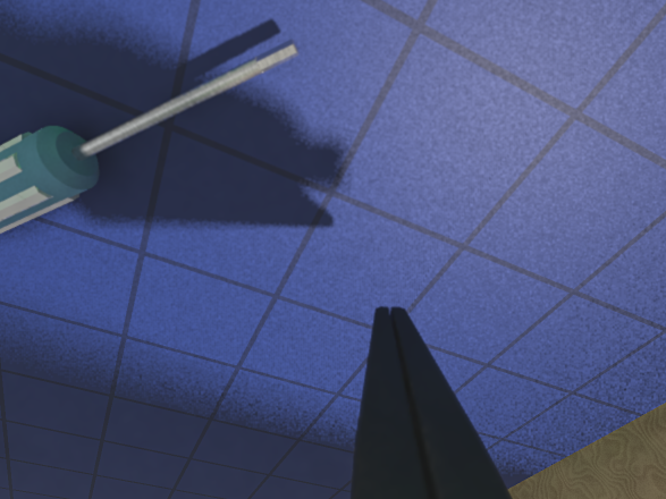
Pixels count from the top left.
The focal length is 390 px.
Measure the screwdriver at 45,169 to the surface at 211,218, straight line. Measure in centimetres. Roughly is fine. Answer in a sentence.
The segment joining the screwdriver at 45,169 and the surface at 211,218 has a length of 5 centimetres.
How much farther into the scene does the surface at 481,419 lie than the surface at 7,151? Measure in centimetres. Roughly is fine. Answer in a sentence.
Behind the surface at 7,151, at a greater camera distance, sits the surface at 481,419, by 11 centimetres.
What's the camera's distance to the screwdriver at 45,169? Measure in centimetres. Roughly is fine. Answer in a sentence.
The z-distance from the camera to the screwdriver at 45,169 is 10 centimetres.
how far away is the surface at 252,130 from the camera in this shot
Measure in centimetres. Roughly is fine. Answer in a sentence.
The camera sees the surface at 252,130 at a depth of 12 centimetres.
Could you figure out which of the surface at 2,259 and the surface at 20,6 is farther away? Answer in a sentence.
Between the surface at 2,259 and the surface at 20,6, the greater distance from the camera belongs to the surface at 2,259.
